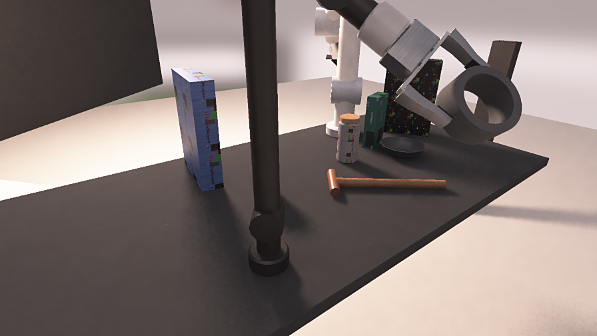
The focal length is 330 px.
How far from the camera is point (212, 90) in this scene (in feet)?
2.492

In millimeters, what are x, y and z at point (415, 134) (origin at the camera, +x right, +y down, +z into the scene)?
(450, -130, 1267)

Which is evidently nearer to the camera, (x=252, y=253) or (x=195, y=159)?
(x=252, y=253)

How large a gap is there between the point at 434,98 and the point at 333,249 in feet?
2.626

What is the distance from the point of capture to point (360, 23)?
1.553 feet

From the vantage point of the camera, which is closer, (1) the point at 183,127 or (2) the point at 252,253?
(2) the point at 252,253

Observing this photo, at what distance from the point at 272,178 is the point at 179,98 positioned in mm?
488

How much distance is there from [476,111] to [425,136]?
3.341 feet

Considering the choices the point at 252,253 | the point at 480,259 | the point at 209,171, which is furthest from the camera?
the point at 480,259

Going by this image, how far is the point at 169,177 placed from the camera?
92.1 cm

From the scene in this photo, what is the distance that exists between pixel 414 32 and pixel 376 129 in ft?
2.100

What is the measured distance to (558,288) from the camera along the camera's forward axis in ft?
5.437

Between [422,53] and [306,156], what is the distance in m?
0.634

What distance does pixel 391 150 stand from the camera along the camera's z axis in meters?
1.037

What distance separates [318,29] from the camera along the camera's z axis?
120.1 cm

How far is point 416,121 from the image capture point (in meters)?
1.245

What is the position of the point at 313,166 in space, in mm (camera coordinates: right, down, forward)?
(46, -5, 1002)

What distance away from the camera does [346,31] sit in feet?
3.637

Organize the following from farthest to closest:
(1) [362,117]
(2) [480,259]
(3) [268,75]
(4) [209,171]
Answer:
(2) [480,259], (1) [362,117], (4) [209,171], (3) [268,75]

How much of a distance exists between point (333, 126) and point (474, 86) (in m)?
0.759

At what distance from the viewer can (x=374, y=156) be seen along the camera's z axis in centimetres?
107.9

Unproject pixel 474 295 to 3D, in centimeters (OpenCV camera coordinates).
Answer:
(85.9, 62.2, 160.4)
